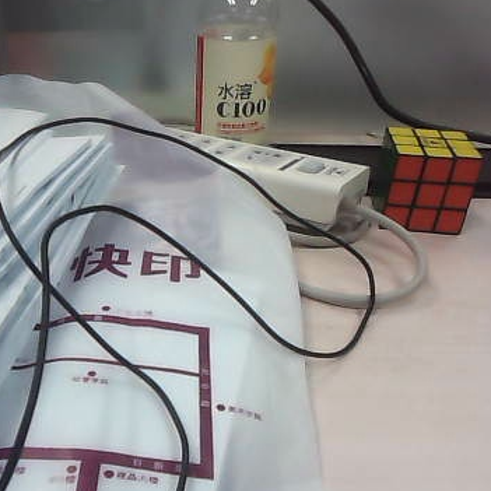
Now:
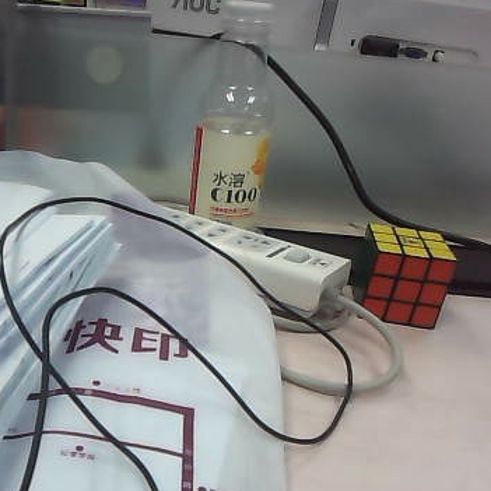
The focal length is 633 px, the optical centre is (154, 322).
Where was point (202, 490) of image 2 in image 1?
[220, 408]
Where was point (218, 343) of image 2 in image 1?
[232, 261]
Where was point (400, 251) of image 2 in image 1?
[422, 152]
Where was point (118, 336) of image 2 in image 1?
[126, 260]
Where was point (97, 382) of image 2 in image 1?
[106, 307]
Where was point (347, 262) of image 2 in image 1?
[365, 169]
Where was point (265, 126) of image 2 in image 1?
[270, 29]
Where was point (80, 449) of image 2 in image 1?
[92, 375]
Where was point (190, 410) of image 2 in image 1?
[205, 330]
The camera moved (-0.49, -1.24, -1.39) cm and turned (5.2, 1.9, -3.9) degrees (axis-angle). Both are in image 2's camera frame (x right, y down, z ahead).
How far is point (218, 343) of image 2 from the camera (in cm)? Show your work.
In image 1: (232, 261)
Lens distortion: small
Corrected for the turn = (232, 261) rotated by (-5.2, -1.9, 3.9) degrees = (212, 323)
Shift in y = 323 - 343 = -20 px
Pixels from centre = 323 - 322 = 1 px
Depth = (focal length * move down - pixels from centre * move ahead) / shift = (633 * (-1.24) - 1 * (-1.39)) / (-20) = (-784.92 - (-1.39)) / (-20) = -783.53 / (-20) = 39.2 cm
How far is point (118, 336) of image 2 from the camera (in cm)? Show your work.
In image 1: (126, 260)
Lens distortion: small
Corrected for the turn = (126, 260) rotated by (-5.2, -1.9, 3.9) degrees = (107, 315)
Shift in y = 315 - 336 = -21 px
Pixels from centre = 315 - 322 = -7 px
Depth = (focal length * move down - pixels from centre * move ahead) / shift = (633 * (-1.24) - (-7) * (-1.39)) / (-21) = (-784.92 - 9.73) / (-21) = -794.65 / (-21) = 37.8 cm
